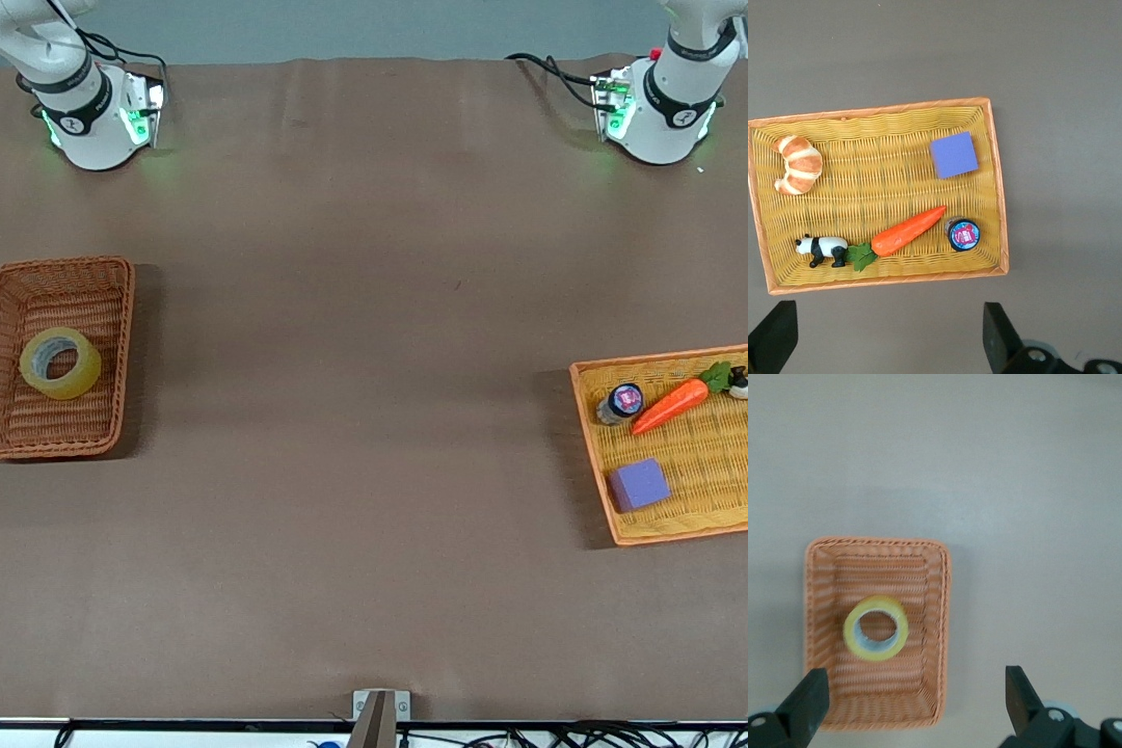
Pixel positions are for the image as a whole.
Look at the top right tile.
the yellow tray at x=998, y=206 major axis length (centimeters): 40
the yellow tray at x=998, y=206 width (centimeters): 28
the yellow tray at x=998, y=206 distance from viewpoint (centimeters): 50
